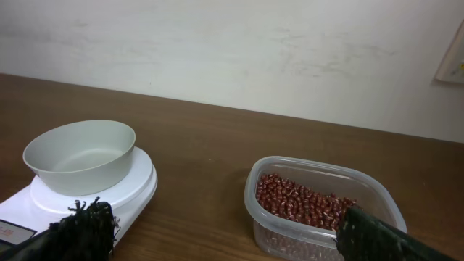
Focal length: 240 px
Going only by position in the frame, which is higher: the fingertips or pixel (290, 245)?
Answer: The fingertips
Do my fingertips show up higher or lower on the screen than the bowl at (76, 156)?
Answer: Lower
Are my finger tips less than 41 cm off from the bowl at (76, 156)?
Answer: Yes
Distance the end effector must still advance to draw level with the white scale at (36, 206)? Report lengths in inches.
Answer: About 5.3 in
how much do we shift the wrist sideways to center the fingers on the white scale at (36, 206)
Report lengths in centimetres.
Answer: 22.4 cm to the left
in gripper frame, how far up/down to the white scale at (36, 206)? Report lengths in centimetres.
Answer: 12.1 cm down
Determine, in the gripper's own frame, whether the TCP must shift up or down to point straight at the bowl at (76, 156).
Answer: Down
